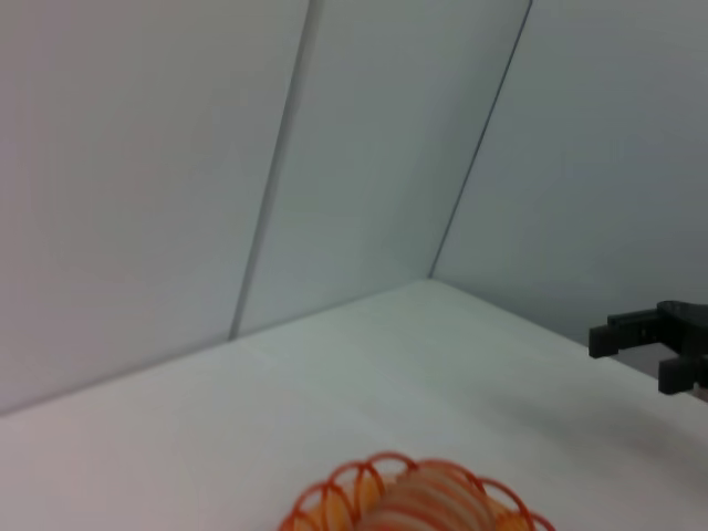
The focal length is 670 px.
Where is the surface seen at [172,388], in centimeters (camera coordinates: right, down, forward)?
(-12.3, 8.5, 47.8)

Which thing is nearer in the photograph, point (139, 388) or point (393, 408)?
point (139, 388)

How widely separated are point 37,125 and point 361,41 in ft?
0.94

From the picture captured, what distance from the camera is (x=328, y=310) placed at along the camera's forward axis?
69.9cm

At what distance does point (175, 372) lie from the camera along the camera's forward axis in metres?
0.50

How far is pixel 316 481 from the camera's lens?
1.395 feet

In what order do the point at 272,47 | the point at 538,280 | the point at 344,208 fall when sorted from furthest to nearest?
the point at 538,280
the point at 344,208
the point at 272,47

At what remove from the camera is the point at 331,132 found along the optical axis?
22.39 inches

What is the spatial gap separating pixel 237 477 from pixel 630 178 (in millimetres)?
583

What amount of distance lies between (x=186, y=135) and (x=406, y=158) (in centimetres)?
32.1

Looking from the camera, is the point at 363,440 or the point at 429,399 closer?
the point at 363,440

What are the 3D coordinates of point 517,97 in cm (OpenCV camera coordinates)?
(20.8, -20.9, 82.7)

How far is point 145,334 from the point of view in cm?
48.2

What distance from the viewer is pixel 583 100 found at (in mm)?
790

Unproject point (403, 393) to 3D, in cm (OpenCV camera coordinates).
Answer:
(4.8, 10.6, 57.3)

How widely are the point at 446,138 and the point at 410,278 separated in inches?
7.40

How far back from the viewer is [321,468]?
0.44 metres

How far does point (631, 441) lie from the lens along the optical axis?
613 mm

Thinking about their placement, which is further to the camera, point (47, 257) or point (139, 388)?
point (139, 388)

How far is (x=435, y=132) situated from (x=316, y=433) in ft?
1.28

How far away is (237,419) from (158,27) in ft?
0.84

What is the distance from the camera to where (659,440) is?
0.64 m

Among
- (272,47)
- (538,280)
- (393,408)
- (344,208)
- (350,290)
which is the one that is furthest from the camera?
(538,280)
